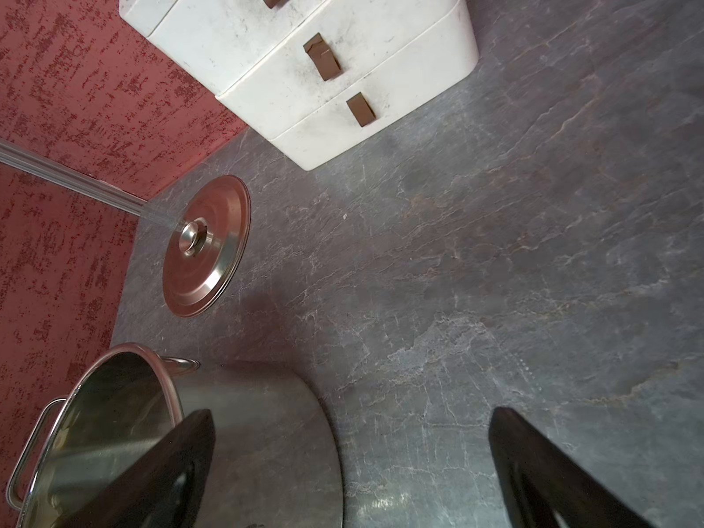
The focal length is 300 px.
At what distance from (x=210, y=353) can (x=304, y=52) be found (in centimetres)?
40.8

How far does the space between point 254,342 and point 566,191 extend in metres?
0.39

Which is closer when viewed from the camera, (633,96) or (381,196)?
(633,96)

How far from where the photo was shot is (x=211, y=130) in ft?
2.10

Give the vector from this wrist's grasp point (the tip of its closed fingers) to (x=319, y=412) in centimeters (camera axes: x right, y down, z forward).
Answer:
(-3.3, 9.5, 21.6)

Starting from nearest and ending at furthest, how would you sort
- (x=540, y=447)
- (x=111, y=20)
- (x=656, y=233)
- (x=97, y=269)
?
1. (x=540, y=447)
2. (x=656, y=233)
3. (x=111, y=20)
4. (x=97, y=269)

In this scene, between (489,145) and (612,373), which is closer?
(612,373)

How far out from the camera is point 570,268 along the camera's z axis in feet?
0.79

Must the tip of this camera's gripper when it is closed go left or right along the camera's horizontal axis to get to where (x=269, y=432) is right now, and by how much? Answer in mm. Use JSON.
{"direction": "left", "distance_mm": 65}

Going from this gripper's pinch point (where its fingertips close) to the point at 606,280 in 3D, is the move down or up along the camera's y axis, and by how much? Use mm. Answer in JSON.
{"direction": "up", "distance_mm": 37}

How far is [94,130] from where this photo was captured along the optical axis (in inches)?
24.19

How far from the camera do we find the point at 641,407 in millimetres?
199

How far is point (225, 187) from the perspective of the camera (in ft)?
1.86

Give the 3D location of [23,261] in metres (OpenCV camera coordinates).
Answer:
(-0.703, -0.005, 0.620)

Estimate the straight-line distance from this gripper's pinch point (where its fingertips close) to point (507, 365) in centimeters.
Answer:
19.9

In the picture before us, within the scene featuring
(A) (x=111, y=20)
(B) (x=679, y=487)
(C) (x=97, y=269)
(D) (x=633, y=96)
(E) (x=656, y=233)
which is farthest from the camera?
(C) (x=97, y=269)

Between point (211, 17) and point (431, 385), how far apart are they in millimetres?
370

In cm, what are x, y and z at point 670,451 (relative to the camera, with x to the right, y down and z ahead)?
(19.6, 10.8, 18.8)

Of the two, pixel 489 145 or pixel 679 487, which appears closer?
pixel 679 487

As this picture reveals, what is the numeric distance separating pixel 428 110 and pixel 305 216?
207 millimetres

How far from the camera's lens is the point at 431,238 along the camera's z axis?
1.022 ft

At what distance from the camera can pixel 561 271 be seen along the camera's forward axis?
0.24m

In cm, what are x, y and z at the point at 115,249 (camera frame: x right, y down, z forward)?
(-62.5, -3.6, 76.8)

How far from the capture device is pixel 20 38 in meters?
0.45

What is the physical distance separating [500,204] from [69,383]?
2.920 feet

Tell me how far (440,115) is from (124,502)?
0.38 m

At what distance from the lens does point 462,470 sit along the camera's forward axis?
0.799 feet
